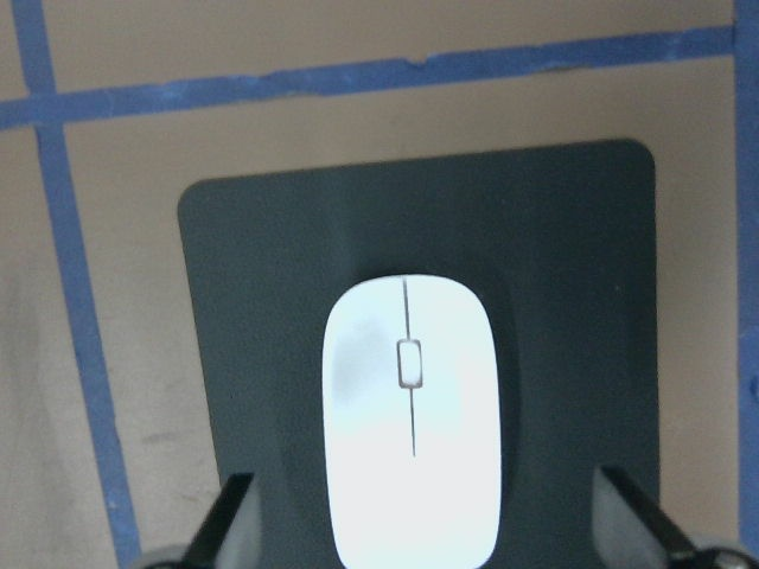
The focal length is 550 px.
* **in-plane offset from the tool axis to the mouse at 410,415:** left: 0.2 cm; up: 1.0 cm
* **end effector advance needed to reach the mouse at 410,415:** 2.8 cm
